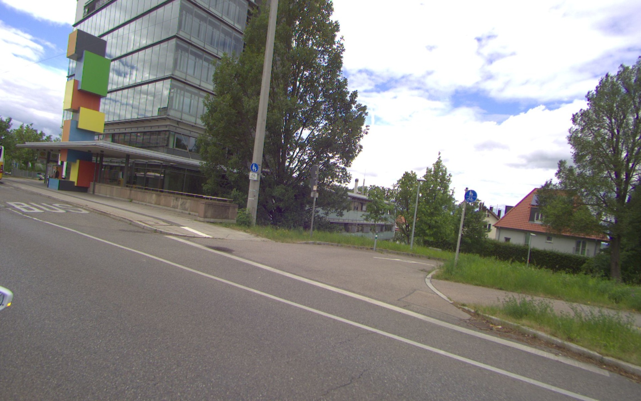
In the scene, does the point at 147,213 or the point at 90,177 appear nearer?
the point at 147,213

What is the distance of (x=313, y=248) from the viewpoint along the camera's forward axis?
12.7 m

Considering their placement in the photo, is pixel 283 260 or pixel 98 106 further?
pixel 98 106

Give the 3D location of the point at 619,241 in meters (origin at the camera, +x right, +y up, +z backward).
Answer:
(27.01, -2.78, -29.95)

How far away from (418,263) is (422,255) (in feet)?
13.3

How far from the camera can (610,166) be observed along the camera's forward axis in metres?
27.9

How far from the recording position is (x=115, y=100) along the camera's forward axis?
33106 millimetres

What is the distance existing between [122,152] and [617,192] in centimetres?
4101

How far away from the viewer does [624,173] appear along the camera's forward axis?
95.2ft

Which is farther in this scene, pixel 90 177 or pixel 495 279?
pixel 90 177

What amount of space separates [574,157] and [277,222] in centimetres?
2989

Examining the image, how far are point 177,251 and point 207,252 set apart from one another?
29.7 inches

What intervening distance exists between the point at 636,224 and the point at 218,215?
132 feet

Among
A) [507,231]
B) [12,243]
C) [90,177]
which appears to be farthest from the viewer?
[507,231]

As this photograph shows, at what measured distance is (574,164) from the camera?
33077 millimetres

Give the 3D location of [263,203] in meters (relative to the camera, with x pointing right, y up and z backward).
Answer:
(-3.47, 0.34, -19.63)

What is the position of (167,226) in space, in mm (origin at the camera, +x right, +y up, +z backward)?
(-5771, -595, -12314)

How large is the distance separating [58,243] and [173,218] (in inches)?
288

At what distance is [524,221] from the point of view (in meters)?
46.8

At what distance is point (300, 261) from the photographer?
9.45 metres

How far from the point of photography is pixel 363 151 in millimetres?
23783

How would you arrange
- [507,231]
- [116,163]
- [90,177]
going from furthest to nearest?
[507,231] → [116,163] → [90,177]

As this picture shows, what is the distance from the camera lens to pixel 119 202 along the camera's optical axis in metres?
20.6
